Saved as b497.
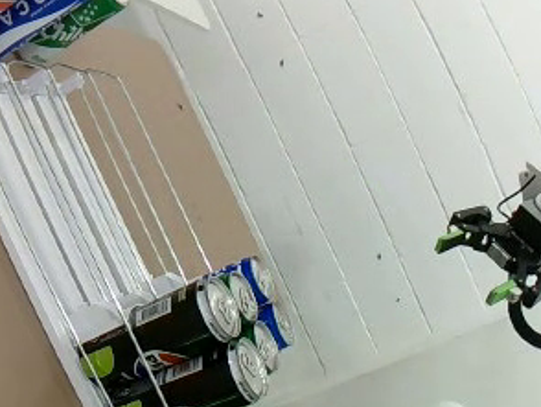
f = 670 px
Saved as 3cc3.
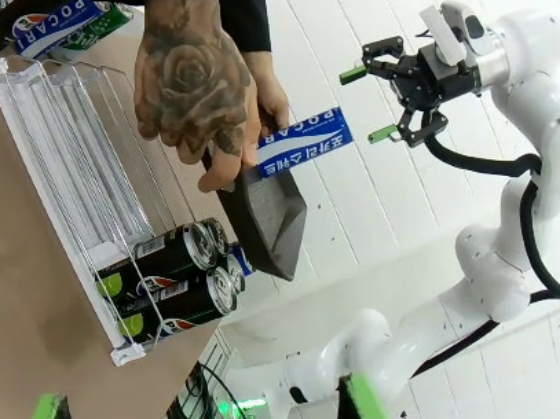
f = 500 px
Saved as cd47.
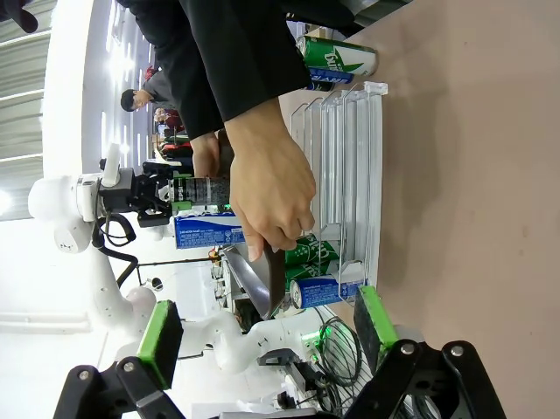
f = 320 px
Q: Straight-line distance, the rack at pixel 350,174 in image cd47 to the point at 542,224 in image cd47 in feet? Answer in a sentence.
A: It comes to 1.3ft.
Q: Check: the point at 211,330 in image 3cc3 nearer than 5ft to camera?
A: Yes
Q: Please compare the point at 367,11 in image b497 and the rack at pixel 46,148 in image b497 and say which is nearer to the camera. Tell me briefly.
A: the rack at pixel 46,148 in image b497
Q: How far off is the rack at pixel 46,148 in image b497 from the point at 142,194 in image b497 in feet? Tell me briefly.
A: 0.6ft or so.
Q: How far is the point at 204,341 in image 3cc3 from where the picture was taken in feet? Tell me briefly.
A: Approximately 2.5ft.
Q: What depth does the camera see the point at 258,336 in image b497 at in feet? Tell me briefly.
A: Roughly 2.0ft.
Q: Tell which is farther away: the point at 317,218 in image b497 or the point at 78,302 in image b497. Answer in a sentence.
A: The point at 317,218 in image b497 is the more distant one.
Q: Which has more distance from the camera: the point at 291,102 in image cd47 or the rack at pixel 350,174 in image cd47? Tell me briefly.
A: Probably the point at 291,102 in image cd47.
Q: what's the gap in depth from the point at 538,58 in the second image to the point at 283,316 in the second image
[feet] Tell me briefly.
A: 5.6ft, approximately.
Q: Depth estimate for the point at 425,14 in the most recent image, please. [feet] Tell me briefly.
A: About 1.2ft from the camera.
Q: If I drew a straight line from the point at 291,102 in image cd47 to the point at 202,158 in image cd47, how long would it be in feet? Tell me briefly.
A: Best guess: 1.1ft.
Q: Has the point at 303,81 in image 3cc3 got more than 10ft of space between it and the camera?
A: No
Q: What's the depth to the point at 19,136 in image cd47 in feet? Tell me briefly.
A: Close to 9.4ft.
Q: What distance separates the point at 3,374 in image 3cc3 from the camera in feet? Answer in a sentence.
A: I'd estimate 1.2ft.
